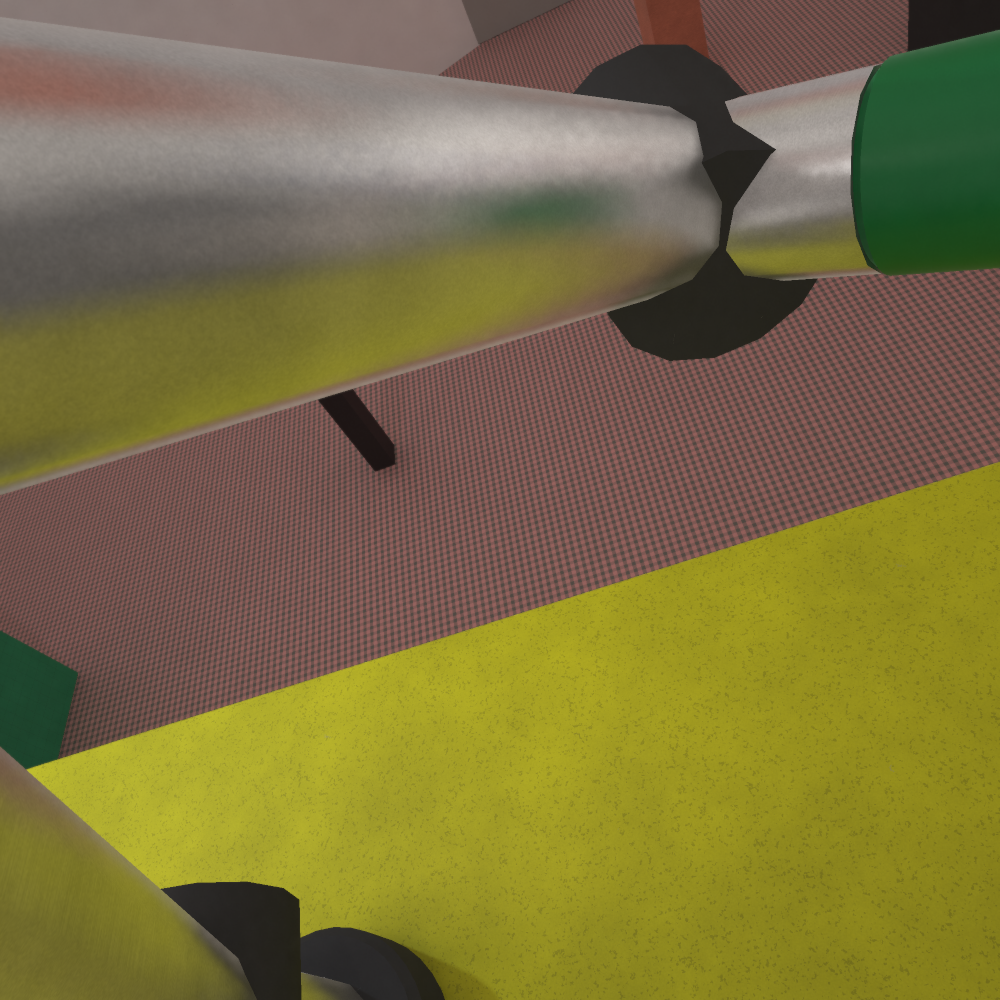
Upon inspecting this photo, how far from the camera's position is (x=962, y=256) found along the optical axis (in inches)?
8.66

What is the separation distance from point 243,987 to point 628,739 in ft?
0.701

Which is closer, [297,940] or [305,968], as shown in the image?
[297,940]

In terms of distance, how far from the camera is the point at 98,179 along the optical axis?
0.092m

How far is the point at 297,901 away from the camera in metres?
0.308

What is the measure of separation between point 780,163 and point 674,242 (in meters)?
0.042

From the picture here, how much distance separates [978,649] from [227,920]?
0.338 metres

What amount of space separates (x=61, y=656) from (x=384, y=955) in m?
1.670

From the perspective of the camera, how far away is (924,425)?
1303 millimetres

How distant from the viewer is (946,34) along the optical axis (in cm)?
158.3

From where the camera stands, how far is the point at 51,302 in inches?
3.47

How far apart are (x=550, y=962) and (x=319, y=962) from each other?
0.105m

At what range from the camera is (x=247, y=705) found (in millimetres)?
507

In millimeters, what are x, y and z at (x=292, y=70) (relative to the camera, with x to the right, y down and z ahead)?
(-33, -68, 127)

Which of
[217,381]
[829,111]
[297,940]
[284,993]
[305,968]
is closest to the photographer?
[217,381]

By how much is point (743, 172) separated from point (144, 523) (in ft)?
6.305

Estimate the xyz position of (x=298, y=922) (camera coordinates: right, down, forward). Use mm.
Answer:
(-77, 161, 304)

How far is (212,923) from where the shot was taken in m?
0.272

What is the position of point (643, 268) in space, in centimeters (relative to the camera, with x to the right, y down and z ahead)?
(3.9, -6.3, 21.6)

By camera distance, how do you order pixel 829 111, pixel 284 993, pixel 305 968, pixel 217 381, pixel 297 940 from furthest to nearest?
pixel 305 968 > pixel 297 940 > pixel 284 993 > pixel 829 111 > pixel 217 381

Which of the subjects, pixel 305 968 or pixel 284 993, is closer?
pixel 284 993

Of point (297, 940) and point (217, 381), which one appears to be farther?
point (297, 940)

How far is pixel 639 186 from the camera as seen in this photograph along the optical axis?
7.85 inches
